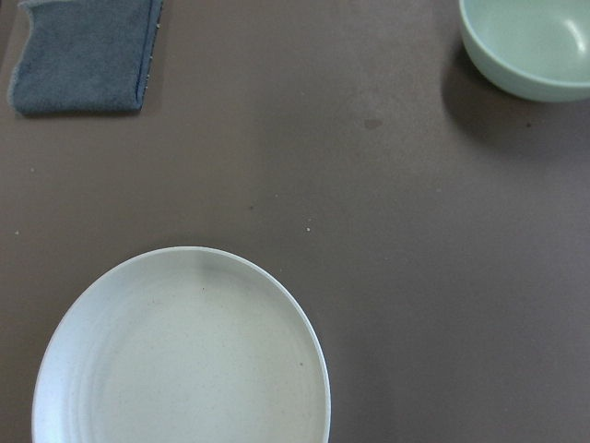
Range to pixel column 277, row 179? Answer in a sentence.
Pixel column 277, row 179 appears at a camera distance of 32.6 cm.
Measure the straight-line distance from pixel column 527, row 349 to pixel column 179, row 111. Answer in a sentence.
Pixel column 179, row 111 lies at a distance from pixel column 527, row 349 of about 31.1 cm.
Estimate the distance that separates pixel column 238, row 152 and pixel column 428, row 284. Answer in a sentence.
The estimated distance from pixel column 428, row 284 to pixel column 238, row 152 is 17.3 cm.
So how far away from us is pixel column 527, row 349 in this picture? Answer in a sentence.
Pixel column 527, row 349 has a depth from the camera of 26.9 cm.
How far from the camera would you say pixel column 428, row 284 is? Answer in a sentence.
The distance between the lens and pixel column 428, row 284 is 28.9 cm.
closer to camera: pixel column 179, row 111 or pixel column 72, row 317? Answer in a sentence.
In this photo, of pixel column 179, row 111 and pixel column 72, row 317, the one closer to the camera is pixel column 72, row 317.
How far is pixel column 238, row 152 from me, looking through this camera? Answer in a sentence.
Along the camera's viewing axis, pixel column 238, row 152 is 33.7 cm out.
Give the depth of pixel column 270, row 126 relative to the camera. Answer in a sentence.
In camera coordinates, pixel column 270, row 126 has a depth of 33.8 cm.
